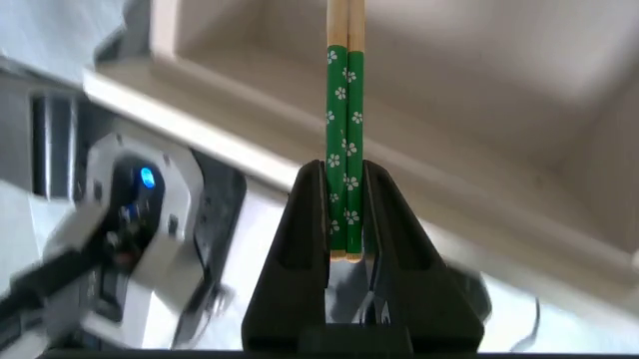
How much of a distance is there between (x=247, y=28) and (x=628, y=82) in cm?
32.9

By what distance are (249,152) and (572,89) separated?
11.49 inches

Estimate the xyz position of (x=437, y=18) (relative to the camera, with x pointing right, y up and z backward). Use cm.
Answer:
(10.9, 14.6, -29.6)

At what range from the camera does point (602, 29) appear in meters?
0.266

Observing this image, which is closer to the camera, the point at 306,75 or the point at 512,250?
the point at 512,250

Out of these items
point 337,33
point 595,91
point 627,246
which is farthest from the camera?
point 595,91

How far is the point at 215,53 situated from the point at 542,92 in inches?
11.69

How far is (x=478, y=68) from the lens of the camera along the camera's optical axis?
0.304m

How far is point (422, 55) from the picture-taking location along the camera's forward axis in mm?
311

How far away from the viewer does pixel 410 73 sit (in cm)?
32.1

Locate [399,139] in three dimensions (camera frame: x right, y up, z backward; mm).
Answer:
(66, 31, -262)

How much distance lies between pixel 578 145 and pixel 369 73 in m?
0.197

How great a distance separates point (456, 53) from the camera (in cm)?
30.4

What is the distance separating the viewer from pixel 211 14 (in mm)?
268

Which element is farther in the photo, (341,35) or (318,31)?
(318,31)

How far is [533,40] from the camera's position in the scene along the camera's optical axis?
0.283m

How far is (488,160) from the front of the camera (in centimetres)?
28.4

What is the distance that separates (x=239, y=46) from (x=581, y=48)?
1.004ft

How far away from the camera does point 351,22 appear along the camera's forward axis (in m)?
0.147

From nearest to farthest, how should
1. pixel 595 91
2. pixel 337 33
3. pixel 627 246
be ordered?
pixel 337 33
pixel 627 246
pixel 595 91

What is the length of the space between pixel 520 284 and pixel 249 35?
316mm

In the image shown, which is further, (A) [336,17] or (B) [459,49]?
(B) [459,49]

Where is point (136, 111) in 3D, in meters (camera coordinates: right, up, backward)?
(-0.117, 0.043, -0.210)
